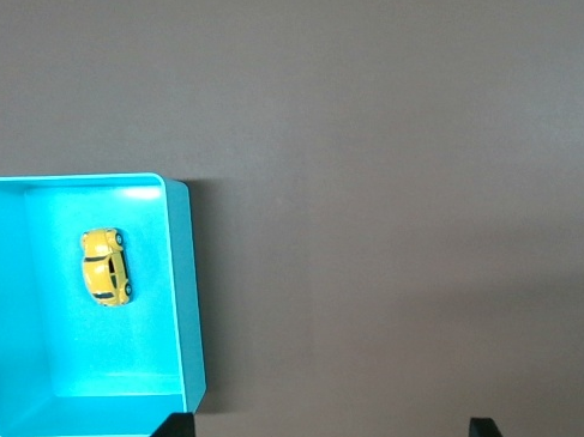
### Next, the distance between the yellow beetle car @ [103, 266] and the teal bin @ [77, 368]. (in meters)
About 0.174 meters

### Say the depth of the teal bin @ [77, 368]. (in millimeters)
About 660 millimeters

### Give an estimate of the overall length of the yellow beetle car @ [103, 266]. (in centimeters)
About 10.3 centimeters

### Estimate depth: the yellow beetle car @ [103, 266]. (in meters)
About 0.600 meters

